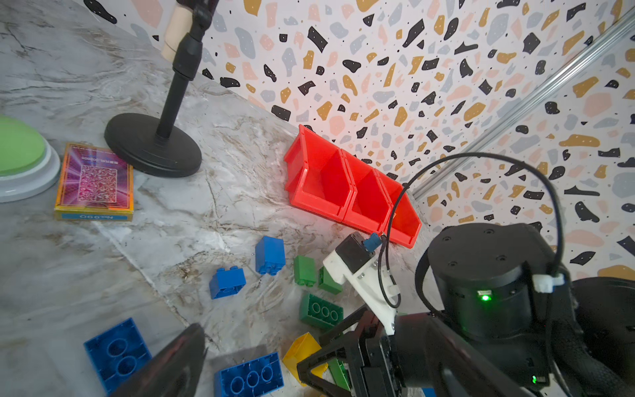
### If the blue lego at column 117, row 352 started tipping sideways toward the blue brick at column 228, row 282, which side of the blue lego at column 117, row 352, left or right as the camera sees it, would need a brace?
right

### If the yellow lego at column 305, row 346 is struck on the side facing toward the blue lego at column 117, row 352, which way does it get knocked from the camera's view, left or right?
right

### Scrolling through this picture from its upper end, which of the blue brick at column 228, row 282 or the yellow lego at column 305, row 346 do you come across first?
the blue brick

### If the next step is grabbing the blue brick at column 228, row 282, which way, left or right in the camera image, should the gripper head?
left

